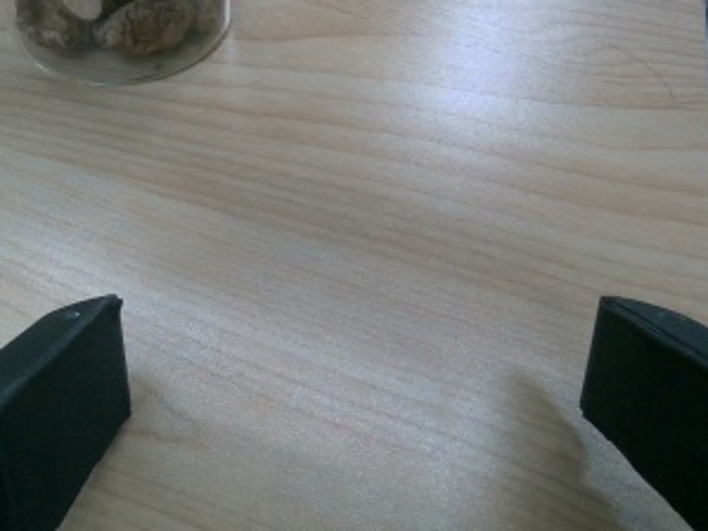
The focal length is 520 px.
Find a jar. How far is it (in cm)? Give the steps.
Location: (107, 41)
Edges: (20, 42), (216, 42)
Size in the image = 216 − 20 = 196 px
Real size ≈ 5.2 cm
Distance from the camera = focal length × real size / size in the image = 520 × 5.2 / 196 = 13.8 cm
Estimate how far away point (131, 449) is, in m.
0.094
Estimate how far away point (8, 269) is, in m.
0.111
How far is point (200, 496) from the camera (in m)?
0.091
